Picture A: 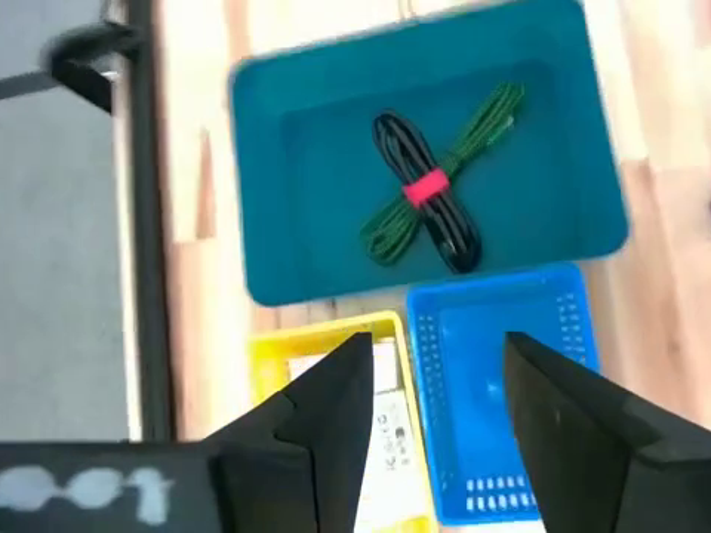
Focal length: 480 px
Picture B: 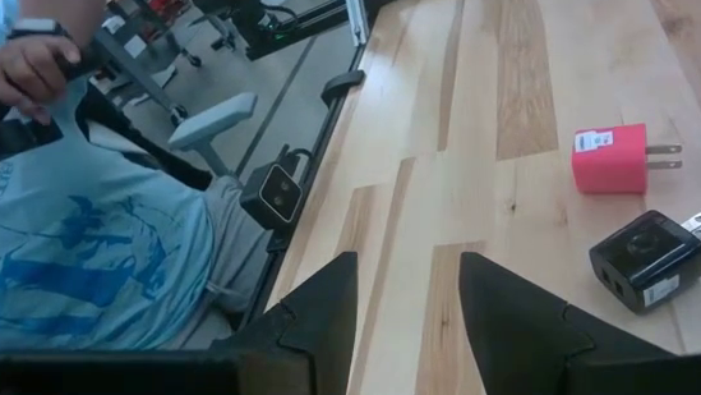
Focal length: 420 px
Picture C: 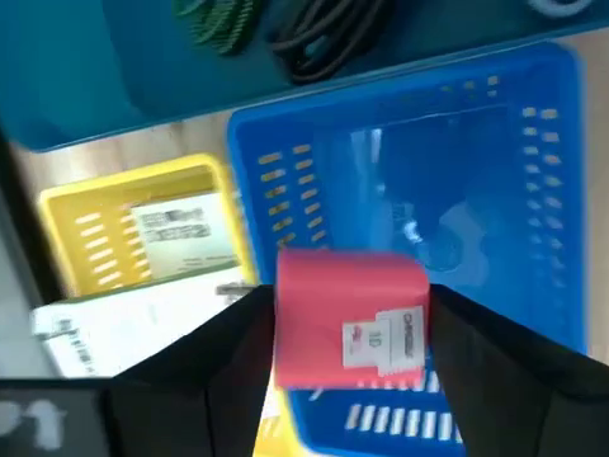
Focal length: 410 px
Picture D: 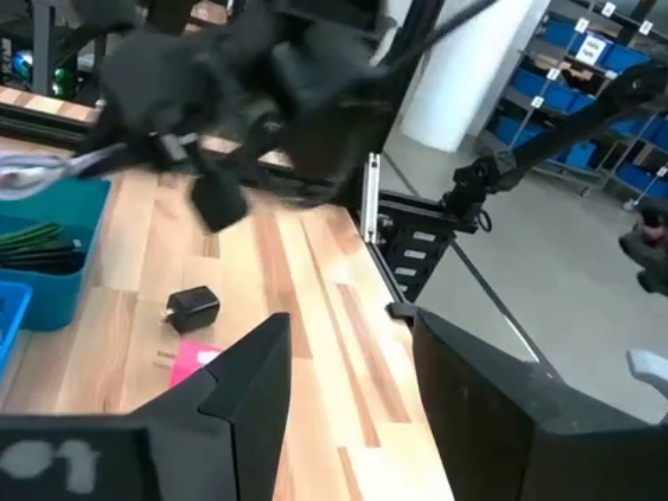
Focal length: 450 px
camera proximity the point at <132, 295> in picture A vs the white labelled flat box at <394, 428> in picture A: The white labelled flat box at <394, 428> in picture A
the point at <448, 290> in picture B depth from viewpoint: 27 centimeters
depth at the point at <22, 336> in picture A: 154 centimeters
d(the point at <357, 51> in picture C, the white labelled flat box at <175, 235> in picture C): 14 centimeters
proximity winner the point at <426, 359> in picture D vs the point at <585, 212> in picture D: The point at <426, 359> in picture D
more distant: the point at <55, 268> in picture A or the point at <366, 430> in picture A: The point at <55, 268> in picture A
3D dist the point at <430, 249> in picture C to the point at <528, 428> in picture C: 13 centimeters
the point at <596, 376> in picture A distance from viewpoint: 8 centimeters
